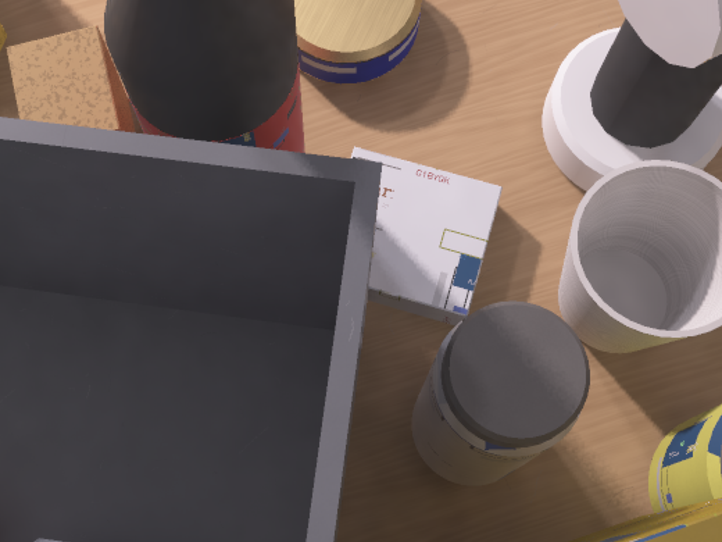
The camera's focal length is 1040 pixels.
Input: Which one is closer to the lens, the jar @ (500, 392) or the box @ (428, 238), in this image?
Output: The jar is in front.
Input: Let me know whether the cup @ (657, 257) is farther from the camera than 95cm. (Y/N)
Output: N.
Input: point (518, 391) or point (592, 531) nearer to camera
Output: Should be point (518, 391).
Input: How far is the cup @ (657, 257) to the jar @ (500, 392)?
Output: Close to 19.9cm.
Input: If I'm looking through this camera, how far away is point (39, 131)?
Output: Close to 35.1cm.
